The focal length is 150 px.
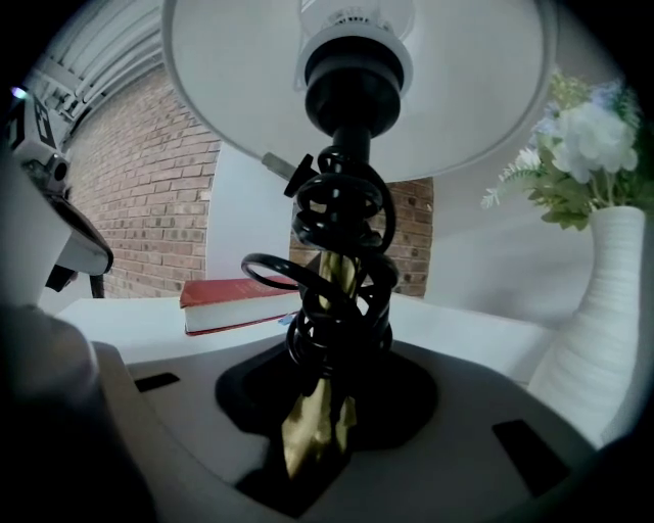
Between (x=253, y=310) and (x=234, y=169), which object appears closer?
(x=253, y=310)

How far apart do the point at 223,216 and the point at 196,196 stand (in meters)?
0.388

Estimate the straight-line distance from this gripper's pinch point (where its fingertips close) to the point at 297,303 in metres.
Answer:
0.218

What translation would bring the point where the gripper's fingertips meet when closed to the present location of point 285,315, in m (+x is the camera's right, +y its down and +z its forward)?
(-0.079, 0.060, 0.190)

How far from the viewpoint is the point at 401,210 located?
622 millimetres

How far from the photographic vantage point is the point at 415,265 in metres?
0.651

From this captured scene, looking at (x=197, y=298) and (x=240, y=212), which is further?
(x=240, y=212)

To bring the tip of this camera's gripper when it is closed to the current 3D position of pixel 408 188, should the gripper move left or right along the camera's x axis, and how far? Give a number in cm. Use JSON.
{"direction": "right", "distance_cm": 36.8}

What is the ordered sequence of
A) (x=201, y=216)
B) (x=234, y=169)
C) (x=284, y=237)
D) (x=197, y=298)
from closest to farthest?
(x=197, y=298) → (x=234, y=169) → (x=284, y=237) → (x=201, y=216)

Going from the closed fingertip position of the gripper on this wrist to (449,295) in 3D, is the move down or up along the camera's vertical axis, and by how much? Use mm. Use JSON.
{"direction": "down", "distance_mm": 97}

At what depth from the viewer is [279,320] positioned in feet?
0.895

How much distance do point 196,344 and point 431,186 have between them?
953mm

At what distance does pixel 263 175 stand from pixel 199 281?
12.75 inches

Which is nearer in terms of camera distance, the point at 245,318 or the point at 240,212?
the point at 245,318

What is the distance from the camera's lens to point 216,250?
0.334 metres

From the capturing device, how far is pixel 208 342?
0.172 meters

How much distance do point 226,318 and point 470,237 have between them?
763 millimetres

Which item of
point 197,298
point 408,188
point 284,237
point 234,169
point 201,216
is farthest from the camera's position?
point 408,188

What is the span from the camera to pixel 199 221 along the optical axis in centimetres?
53.2

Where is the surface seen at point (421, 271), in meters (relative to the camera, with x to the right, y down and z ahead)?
(0.436, 0.055, 0.658)

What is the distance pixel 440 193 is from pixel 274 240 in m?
0.737

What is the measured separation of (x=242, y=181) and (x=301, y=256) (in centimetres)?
33.5

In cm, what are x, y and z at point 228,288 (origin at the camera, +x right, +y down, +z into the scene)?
(-20.3, 6.0, 28.2)

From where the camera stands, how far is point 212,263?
330mm

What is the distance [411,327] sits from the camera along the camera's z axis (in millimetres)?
202

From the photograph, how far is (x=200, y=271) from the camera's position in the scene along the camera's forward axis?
1.805 feet

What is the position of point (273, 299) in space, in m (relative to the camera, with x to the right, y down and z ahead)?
(-0.101, 0.075, 0.272)
